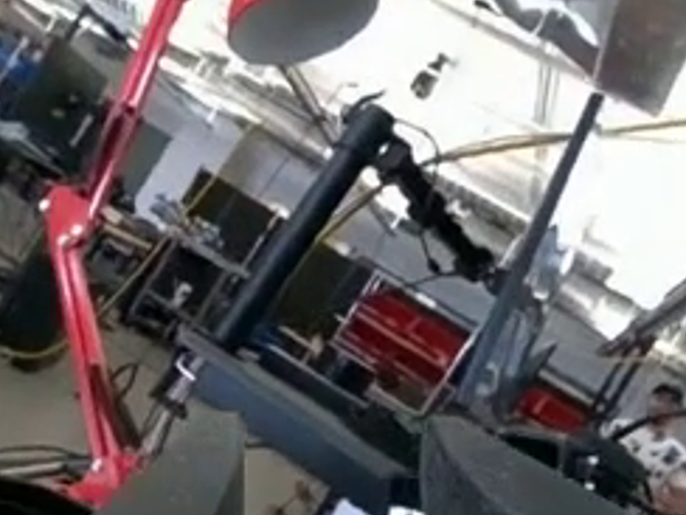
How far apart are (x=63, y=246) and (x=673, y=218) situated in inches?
164.57

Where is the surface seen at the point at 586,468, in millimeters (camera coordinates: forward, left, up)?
(661, -171, -151)

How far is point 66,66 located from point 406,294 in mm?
2142

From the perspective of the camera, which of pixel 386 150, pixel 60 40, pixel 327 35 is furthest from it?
pixel 60 40

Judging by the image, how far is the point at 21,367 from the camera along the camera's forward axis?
4528 mm

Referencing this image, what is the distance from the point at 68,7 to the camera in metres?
4.898

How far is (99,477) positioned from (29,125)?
3.936 meters

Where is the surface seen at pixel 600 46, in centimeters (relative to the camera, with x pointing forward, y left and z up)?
(390.4, -104.5, 86.4)

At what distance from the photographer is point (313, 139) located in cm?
489.0

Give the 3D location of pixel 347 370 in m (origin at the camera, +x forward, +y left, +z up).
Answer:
(1.511, -0.003, -0.187)

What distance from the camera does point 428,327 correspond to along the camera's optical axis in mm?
4938

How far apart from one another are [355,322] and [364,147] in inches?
148.58

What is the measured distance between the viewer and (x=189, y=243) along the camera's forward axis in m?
5.012

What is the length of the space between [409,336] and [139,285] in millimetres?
1554

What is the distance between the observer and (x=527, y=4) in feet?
12.878

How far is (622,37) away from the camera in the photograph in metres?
3.515

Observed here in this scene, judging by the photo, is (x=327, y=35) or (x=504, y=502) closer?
(x=504, y=502)

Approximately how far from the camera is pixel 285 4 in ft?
2.365

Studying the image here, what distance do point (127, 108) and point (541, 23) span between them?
11.306 feet

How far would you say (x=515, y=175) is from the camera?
4621 mm

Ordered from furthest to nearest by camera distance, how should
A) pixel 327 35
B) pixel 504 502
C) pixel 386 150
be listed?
pixel 386 150 > pixel 327 35 > pixel 504 502

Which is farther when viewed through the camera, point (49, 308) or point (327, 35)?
point (49, 308)

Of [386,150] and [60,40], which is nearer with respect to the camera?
[386,150]
